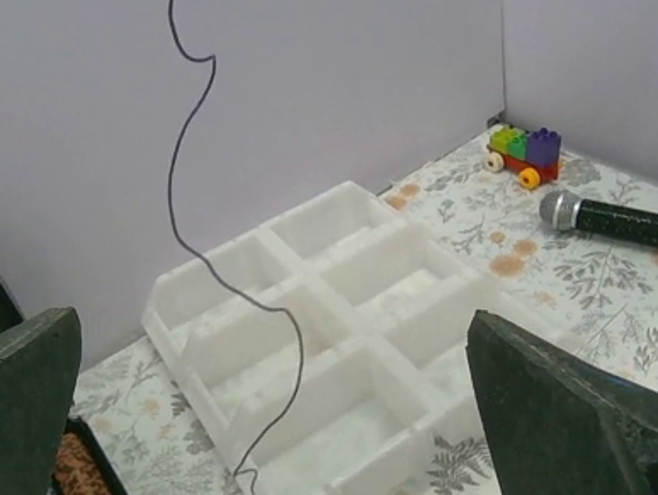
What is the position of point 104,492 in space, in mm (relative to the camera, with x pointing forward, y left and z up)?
(626, 216, -236)

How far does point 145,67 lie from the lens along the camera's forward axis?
706 mm

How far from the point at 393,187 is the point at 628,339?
0.40 m

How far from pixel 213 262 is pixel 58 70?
287 millimetres

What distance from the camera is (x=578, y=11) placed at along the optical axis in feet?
2.99

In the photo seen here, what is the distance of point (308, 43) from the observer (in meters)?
0.82

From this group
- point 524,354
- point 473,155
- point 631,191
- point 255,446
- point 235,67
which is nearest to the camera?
point 524,354

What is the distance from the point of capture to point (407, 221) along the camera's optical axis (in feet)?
2.73

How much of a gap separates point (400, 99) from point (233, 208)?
0.963 feet

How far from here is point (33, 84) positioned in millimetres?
641

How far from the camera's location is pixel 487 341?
0.461 feet

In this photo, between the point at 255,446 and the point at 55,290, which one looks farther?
the point at 55,290

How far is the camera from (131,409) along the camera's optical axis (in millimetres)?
749

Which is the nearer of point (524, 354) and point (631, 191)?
point (524, 354)

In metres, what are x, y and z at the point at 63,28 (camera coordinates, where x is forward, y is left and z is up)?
(0.637, 0.261, 0.216)

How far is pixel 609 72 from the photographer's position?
3.037 ft

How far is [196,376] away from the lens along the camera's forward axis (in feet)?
2.33

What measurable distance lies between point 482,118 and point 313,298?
51.5cm

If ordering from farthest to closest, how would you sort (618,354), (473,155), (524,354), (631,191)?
(473,155) > (631,191) > (618,354) > (524,354)

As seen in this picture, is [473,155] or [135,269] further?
[473,155]

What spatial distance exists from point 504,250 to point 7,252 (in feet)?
1.93

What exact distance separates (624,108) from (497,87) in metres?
0.21

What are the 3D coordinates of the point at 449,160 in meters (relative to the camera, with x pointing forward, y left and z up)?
(1.028, -0.182, 0.132)
